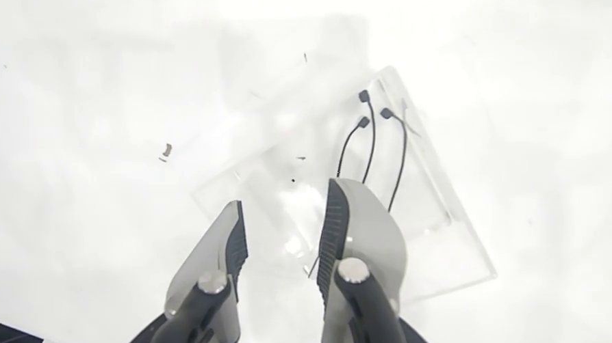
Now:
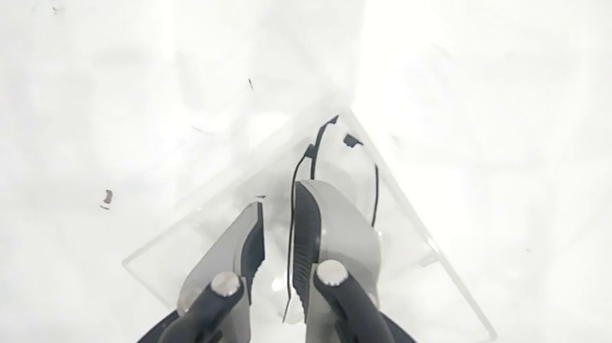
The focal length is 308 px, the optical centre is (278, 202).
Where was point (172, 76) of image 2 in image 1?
[239, 47]
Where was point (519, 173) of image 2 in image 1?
[526, 150]
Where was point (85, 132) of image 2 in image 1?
[156, 91]
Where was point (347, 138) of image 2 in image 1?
[384, 111]
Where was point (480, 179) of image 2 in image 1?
[493, 154]
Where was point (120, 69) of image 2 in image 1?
[196, 38]
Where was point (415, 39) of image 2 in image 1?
[448, 29]
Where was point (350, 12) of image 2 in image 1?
[396, 2]
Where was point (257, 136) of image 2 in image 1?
[304, 104]
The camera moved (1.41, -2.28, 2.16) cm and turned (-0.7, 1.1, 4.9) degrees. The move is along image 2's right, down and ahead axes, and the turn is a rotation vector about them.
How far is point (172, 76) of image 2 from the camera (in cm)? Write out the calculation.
Match in image 1: (239, 47)
Lens distortion: small
Corrected for the turn = (239, 47) rotated by (0.7, -1.1, -4.9) degrees = (219, 46)
Shift in x = 219 - 172 = 47 px
Pixels from centre = 219 - 278 = -59 px
Depth = (focal length × move right - pixels from centre × move ahead) / shift = (308 × 1.41 - (-59) × 2.16) / 47 = (434.28 - (-127.44)) / 47 = 561.72 / 47 = 12.0 cm
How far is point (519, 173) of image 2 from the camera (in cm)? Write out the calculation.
Match in image 1: (526, 150)
Lens distortion: small
Corrected for the turn = (526, 150) rotated by (0.7, -1.1, -4.9) degrees = (512, 126)
Shift in y = 126 - 173 = -47 px
Pixels from centre = 126 - 202 = -76 px
Depth = (focal length × move down - pixels from centre × move ahead) / shift = (308 × (-2.28) - (-76) × 2.16) / (-47) = (-702.24 - (-164.16)) / (-47) = -538.08 / (-47) = 11.4 cm
